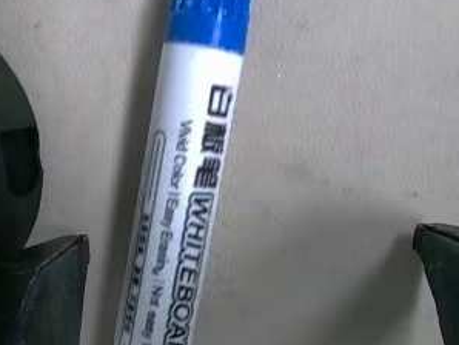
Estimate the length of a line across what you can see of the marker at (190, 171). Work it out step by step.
Real span ≈ 1.3 cm
Edges: (143, 164), (221, 177)
Span in the image = √((221 - 143)² + (177 - 164)²) = 79 px
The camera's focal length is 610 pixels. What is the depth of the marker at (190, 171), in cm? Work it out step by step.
Distance from the camera = focal length × real span / span in the image = 610 × 1.3 / 79 = 10.0 cm
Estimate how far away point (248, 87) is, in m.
0.105
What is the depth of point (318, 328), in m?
0.111
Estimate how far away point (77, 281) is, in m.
0.104
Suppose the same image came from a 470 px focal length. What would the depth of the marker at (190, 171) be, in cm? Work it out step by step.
Distance from the camera = focal length × real span / span in the image = 470 × 1.3 / 79 = 7.7 cm
